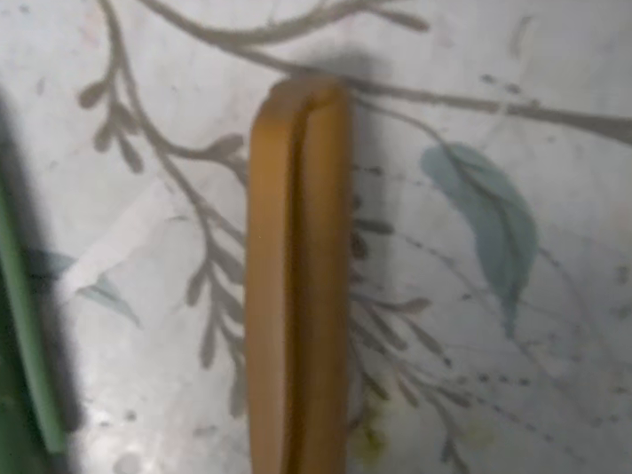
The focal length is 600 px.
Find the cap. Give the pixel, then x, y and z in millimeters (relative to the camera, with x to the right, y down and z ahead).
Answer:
(298, 302), at (-2, 8, 77)

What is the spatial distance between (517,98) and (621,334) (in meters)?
0.035

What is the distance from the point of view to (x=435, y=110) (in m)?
0.085

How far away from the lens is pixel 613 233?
0.278 ft

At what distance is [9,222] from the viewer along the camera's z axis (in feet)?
0.287

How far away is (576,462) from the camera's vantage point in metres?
0.089

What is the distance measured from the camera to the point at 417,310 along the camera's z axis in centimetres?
8.8

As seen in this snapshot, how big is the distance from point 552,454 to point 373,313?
0.034m

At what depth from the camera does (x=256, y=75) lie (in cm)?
8.6

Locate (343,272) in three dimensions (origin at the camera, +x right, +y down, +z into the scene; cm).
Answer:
(0.3, 0.4, 7.8)

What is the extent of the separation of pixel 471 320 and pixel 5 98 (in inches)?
2.95

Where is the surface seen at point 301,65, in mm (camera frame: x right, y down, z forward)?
(-2, -22, 85)

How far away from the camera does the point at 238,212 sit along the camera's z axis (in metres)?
0.088

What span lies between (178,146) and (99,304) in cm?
2.6

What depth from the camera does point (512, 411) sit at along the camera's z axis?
0.290 feet
